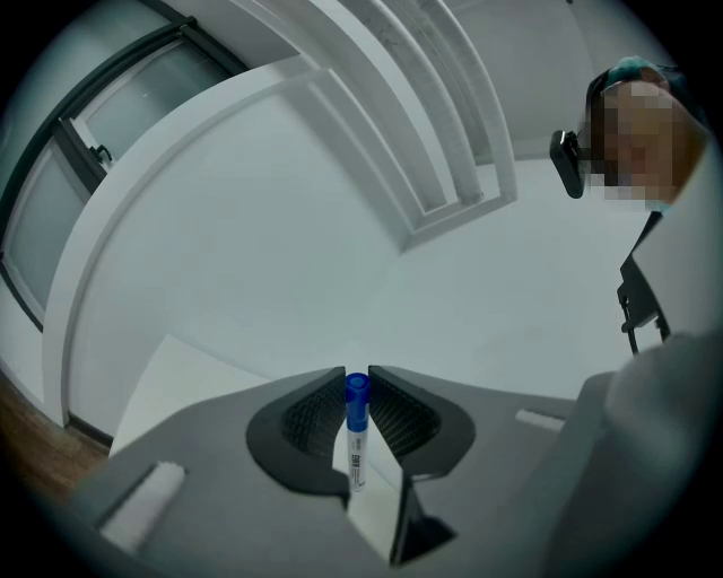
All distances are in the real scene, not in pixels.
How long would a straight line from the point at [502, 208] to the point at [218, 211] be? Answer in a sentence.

The estimated distance from the point at [218, 211] to the point at [502, 208] is 120.3 cm.

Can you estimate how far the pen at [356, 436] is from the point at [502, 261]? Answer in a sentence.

A string stretched from the point at [502, 261] to the pen at [356, 436] would measure 75.6 cm.

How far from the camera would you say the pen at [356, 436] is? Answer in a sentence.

In camera coordinates, the pen at [356, 436] has a depth of 10.6 cm.

